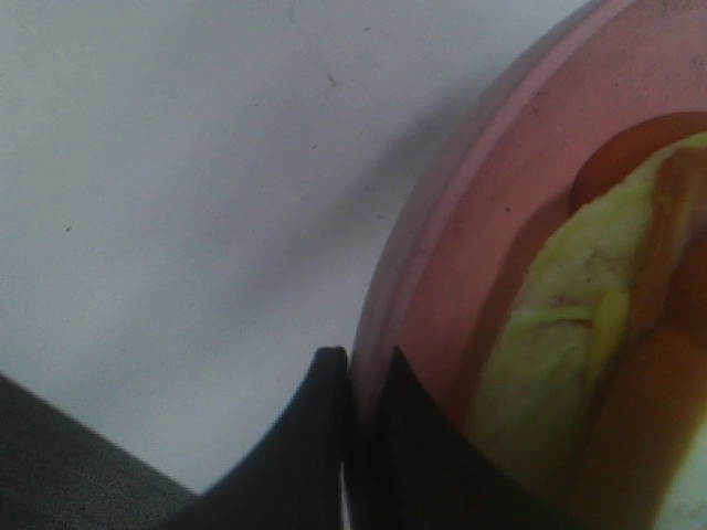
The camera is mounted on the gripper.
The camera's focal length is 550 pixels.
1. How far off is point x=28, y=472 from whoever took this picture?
Approximately 21.1 cm.
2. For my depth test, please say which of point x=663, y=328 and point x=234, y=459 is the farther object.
Point x=234, y=459.
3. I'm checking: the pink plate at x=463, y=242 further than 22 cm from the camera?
No.
